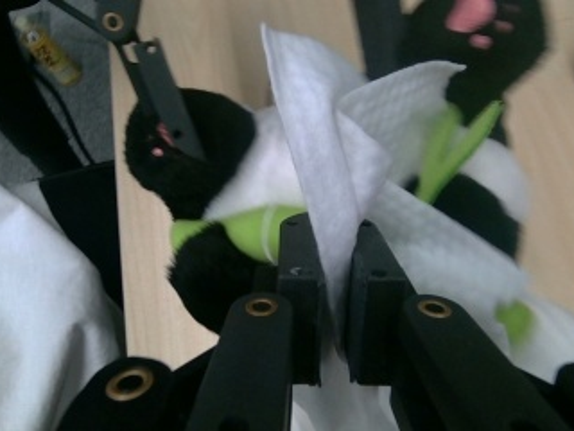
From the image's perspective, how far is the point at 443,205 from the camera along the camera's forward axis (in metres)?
0.137

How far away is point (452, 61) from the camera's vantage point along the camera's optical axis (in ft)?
0.398

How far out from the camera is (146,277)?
234 mm

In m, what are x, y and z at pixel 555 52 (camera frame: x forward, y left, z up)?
(0.266, -0.183, 0.111)

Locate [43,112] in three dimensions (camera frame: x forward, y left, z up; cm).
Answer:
(44.2, 27.9, 11.9)

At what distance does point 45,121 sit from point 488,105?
1.576 feet

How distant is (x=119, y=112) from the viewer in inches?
10.92

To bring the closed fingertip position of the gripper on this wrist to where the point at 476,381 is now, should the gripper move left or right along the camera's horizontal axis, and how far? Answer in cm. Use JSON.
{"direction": "right", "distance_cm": 1.7}

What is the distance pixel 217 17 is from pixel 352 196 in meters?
0.268

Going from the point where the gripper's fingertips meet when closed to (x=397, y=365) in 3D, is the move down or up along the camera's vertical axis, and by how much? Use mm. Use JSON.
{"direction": "down", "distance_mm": 19}

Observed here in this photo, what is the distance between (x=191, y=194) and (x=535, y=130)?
0.225m

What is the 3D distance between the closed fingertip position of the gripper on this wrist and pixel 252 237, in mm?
19

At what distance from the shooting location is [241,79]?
0.279m

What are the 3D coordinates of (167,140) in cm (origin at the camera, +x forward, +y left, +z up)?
(13.4, 4.1, 2.6)

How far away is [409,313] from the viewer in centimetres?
6.7

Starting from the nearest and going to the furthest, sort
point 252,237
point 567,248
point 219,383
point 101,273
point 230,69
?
1. point 219,383
2. point 252,237
3. point 567,248
4. point 230,69
5. point 101,273

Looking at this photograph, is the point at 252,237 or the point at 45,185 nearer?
the point at 252,237

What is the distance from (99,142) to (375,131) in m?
1.122

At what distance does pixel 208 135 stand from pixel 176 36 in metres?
0.199

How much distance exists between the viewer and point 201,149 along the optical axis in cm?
13.8

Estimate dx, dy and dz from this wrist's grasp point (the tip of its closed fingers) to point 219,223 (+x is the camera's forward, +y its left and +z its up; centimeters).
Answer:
(2.4, 3.2, 0.6)

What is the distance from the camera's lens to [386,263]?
0.081 m

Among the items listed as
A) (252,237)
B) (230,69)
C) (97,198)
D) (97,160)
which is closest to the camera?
(252,237)

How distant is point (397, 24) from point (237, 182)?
2.99 inches

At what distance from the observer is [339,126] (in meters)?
0.094

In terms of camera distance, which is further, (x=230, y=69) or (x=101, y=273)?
(x=101, y=273)

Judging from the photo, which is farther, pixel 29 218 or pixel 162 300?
pixel 29 218
